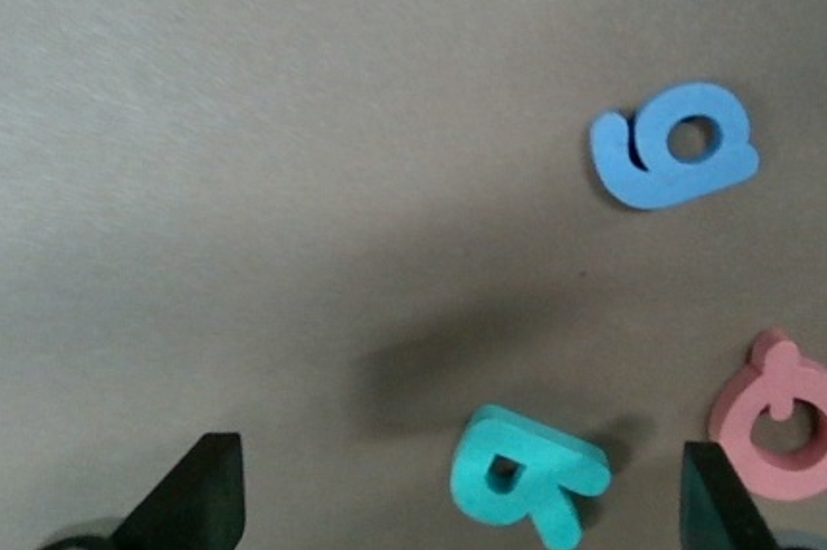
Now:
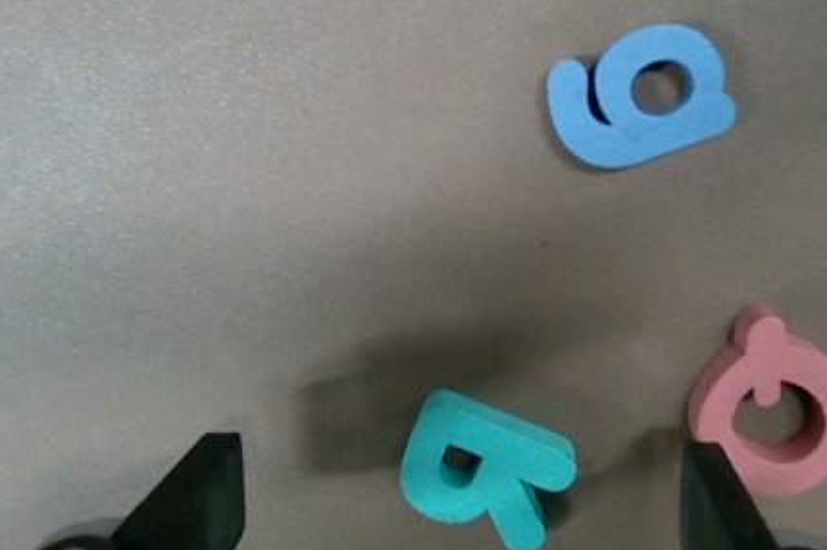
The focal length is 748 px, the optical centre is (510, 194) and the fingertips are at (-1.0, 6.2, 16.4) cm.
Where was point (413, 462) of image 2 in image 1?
[461, 469]
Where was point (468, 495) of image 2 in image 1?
[511, 500]
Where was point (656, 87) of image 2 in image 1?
[688, 137]
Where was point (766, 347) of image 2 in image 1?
[781, 367]
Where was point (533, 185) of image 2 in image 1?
[572, 220]
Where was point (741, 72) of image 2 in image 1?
[763, 124]
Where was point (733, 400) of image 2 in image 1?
[751, 414]
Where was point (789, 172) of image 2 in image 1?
[803, 212]
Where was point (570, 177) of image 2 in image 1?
[607, 215]
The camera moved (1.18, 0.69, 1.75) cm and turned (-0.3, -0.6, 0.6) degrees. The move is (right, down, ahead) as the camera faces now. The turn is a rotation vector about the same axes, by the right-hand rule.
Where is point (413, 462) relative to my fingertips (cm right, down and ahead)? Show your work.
Match in image 1: (461, 469)
Lens distortion: small
Without the rotation = (461, 469) rotated by (0.3, 0.6, -0.6) degrees = (472, 465)
Disparity in x = 472 - 413 = 59 px
Pixels from centre = 472 - 510 = -38 px
Depth = (focal length * move right - pixels from centre * move ahead) / disparity = (748 * 1.18 - (-38) * 1.75) / 59 = (882.64 - (-66.5)) / 59 = 949.14 / 59 = 16.1 cm
Right of the camera = (x - centre x) * depth / focal length = (413 - 510) * 16.1 / 748 = -2.1 cm
Down from the camera = (y - centre y) * depth / focal length = (462 - 194) * 16.1 / 748 = 5.8 cm
From the fingertips = (right, down, depth) - fingertips = (-2.1, 5.8, 16.1) - (-1.0, 6.2, 16.4) = (-1.1, -0.4, -0.3) cm
Would closing now pinch that exact spot? yes
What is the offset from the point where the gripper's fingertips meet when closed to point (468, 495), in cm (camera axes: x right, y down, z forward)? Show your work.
Match in image 1: (511, 500)
Lens distortion: small
Without the rotation = (511, 500) rotated by (0.3, 0.6, -0.6) degrees = (522, 495)
Disparity in x = 522 - 468 = 54 px
Pixels from centre = 522 - 510 = 12 px
Depth = (focal length * move right - pixels from centre * move ahead) / disparity = (748 * 1.18 - 12 * 1.75) / 54 = (882.64 - 21) / 54 = 861.64 / 54 = 16.0 cm
Right of the camera = (x - centre x) * depth / focal length = (468 - 510) * 16.0 / 748 = -0.9 cm
Down from the camera = (y - centre y) * depth / focal length = (495 - 194) * 16.0 / 748 = 6.4 cm
From the fingertips = (right, down, depth) - fingertips = (-0.9, 6.4, 16.0) - (-1.0, 6.2, 16.4) = (0.1, 0.2, -0.4) cm
Would closing now pinch that exact spot? yes
